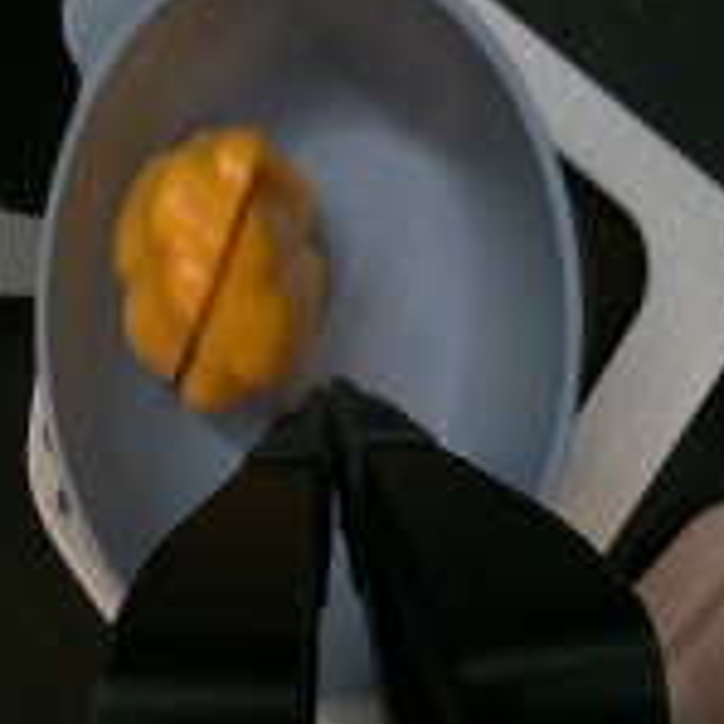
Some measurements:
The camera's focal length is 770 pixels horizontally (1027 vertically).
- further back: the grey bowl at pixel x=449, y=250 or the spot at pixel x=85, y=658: spot at pixel x=85, y=658
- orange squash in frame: Yes
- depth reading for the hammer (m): No hammer visible
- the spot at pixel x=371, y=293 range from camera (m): 0.196
